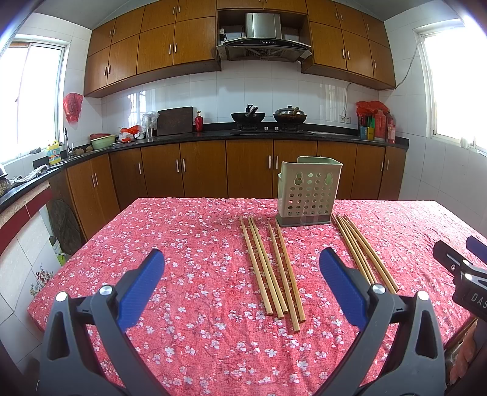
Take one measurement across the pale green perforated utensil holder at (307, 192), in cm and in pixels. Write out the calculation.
True size ≈ 15.8 cm
Edge pixels: (306, 225), (311, 156)
Apparent size = √((311 − 306)² + (225 − 156)²) = 69 px
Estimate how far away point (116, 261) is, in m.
0.278
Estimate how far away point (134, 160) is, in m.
1.461
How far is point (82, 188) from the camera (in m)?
1.082
